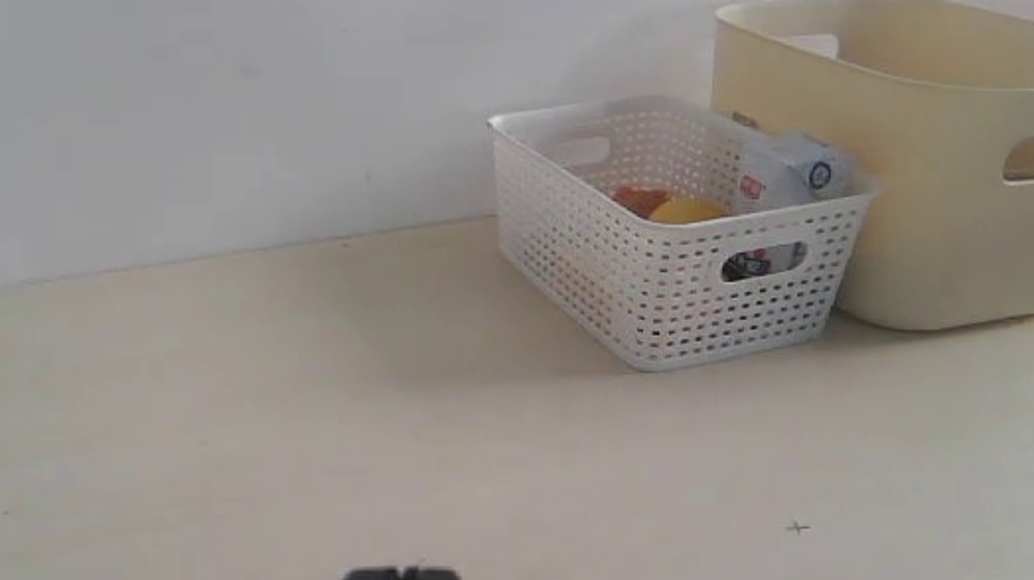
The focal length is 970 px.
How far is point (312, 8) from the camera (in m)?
0.63
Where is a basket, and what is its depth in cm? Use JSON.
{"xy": [642, 285], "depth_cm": 51.7}
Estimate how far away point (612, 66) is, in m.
0.72
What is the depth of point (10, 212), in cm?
63.2
